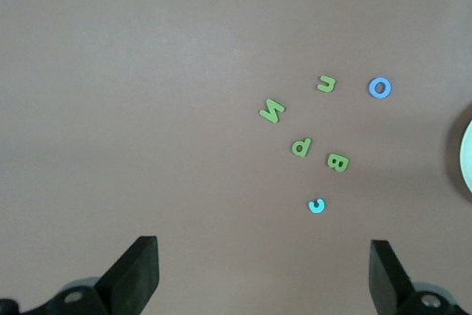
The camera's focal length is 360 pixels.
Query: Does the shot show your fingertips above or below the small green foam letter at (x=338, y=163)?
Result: In the shot, the fingertips are below the small green foam letter at (x=338, y=163).
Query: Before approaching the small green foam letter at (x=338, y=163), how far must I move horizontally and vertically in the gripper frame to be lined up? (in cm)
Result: It's 9.3 centimetres right and 4.2 centimetres down in the gripper's frame.
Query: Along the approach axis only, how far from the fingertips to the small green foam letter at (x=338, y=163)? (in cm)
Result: That'd be 41.8 centimetres.
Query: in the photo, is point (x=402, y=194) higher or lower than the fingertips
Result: Point (x=402, y=194) is higher in the photo.
